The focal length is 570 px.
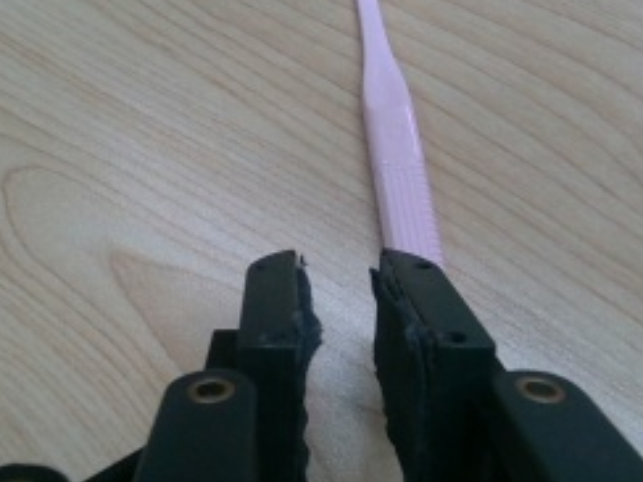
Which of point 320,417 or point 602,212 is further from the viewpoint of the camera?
point 602,212

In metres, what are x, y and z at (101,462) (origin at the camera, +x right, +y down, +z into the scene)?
(-0.046, 0.047, 0.116)

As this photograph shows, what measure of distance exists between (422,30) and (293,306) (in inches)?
4.61

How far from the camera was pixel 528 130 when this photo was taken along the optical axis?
0.501 ft

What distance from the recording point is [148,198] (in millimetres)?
147

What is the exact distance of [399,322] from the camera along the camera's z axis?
0.084 meters

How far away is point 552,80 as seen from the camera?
16.0 cm

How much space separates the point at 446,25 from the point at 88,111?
107 mm

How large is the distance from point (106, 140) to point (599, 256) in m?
0.129

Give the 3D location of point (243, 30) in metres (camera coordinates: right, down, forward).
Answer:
(-0.024, -0.064, 0.174)

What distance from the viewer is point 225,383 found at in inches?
2.80

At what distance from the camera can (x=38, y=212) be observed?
0.479 ft

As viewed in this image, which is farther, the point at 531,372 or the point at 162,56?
the point at 162,56

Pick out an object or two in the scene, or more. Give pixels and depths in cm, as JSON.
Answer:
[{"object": "toothbrush", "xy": [391, 119], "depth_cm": 15.5}]

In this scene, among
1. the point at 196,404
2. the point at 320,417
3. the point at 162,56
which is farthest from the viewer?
the point at 162,56

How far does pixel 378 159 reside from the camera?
0.149 m

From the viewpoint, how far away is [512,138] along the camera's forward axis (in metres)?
0.152

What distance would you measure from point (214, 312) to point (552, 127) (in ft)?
0.322
